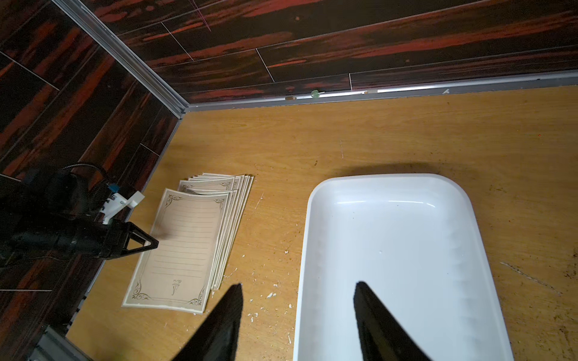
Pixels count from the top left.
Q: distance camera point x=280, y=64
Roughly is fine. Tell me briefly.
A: Depth: 54cm.
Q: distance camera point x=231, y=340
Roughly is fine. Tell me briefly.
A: Depth: 8cm.
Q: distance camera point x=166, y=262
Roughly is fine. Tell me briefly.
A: Depth: 51cm.
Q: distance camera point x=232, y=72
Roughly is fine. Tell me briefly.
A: Depth: 61cm.
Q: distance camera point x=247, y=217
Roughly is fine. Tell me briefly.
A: Depth: 49cm.
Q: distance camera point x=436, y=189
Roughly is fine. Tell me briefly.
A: Depth: 33cm.
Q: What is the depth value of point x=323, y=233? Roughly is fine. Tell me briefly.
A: Roughly 40cm from the viewpoint.
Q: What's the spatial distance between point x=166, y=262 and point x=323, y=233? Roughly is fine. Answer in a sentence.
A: That's roughly 41cm.
